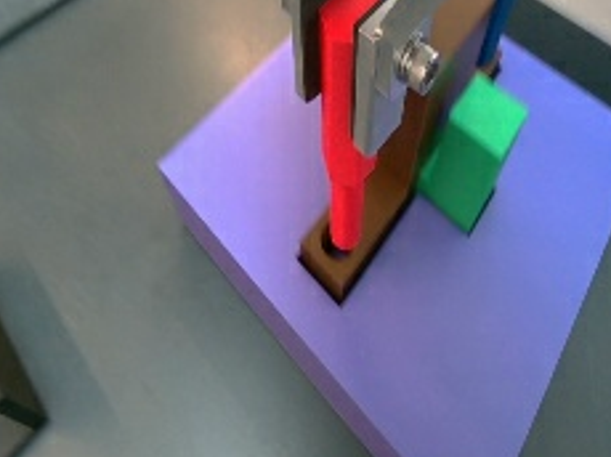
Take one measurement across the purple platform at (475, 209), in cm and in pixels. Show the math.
Actual size ≈ 24.3 cm
Edges: (295, 360), (601, 105)
Size in the image = √((601 - 295)² + (360 - 105)²) = 398 px
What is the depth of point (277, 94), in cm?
28.5
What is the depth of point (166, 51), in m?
0.377
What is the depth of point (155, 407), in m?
0.251
